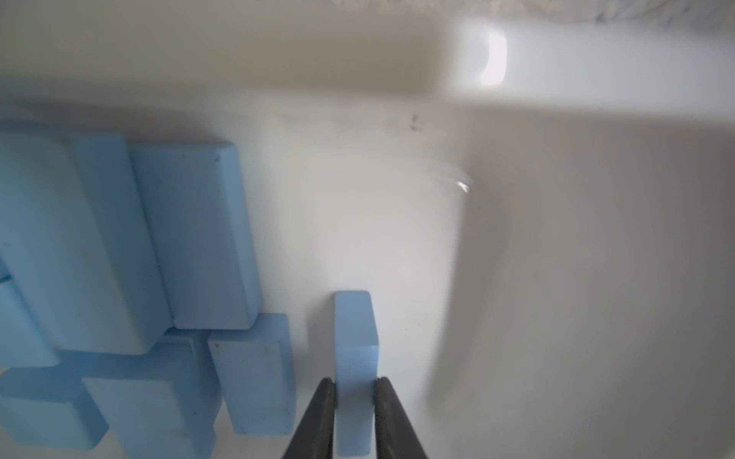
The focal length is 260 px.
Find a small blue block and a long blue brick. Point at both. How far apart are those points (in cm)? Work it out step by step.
Small blue block: pixel (356, 332), depth ≈ 8.7 cm
Long blue brick: pixel (190, 177), depth ≈ 7.4 cm
Gap in the image plane ≈ 6.6 cm
Depth gap = 8.7 - 7.4 = 1.3 cm
Distance = √(gap in the image plane² + depth gap²) = √(6.6² + 1.3²) = 6.7 cm
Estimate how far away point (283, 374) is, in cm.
10.3
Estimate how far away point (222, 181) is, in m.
0.076
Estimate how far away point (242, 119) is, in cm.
7.8
